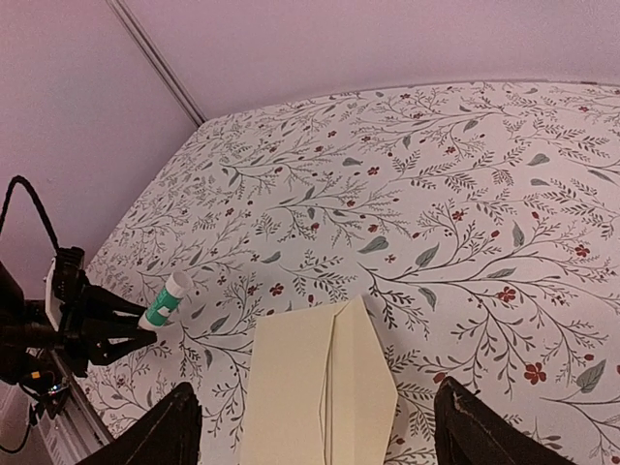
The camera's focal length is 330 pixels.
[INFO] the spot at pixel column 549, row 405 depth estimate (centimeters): 17.9
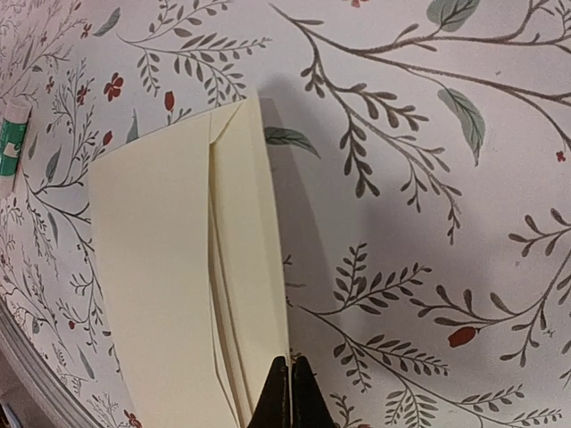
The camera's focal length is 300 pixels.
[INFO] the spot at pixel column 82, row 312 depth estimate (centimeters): 17.2
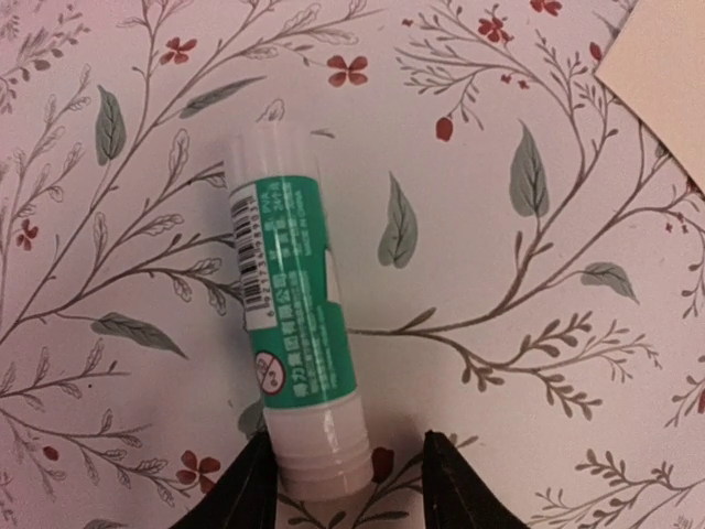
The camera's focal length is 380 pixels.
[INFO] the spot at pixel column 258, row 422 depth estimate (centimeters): 9.7
